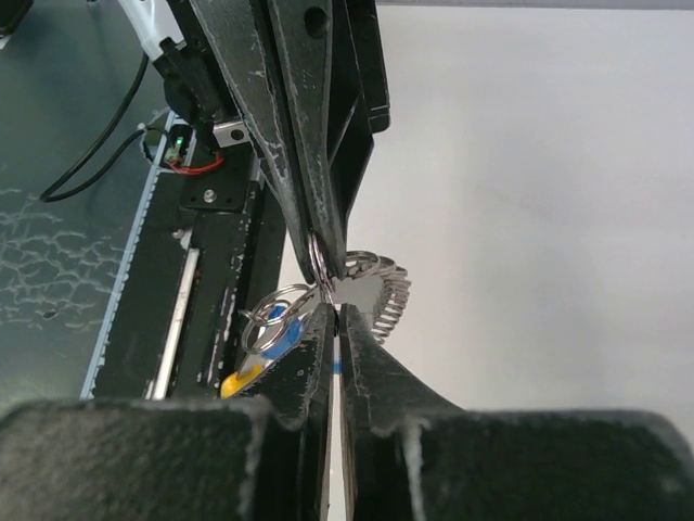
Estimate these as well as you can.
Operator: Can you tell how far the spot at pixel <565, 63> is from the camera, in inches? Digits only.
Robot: 22.7
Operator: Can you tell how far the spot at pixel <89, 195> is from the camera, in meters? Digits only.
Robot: 0.521
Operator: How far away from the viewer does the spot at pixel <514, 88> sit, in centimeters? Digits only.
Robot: 56.5
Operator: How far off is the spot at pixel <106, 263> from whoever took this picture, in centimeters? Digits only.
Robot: 48.5
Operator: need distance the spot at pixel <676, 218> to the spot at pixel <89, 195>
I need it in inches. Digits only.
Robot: 25.0
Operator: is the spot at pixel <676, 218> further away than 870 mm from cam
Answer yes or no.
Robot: No.
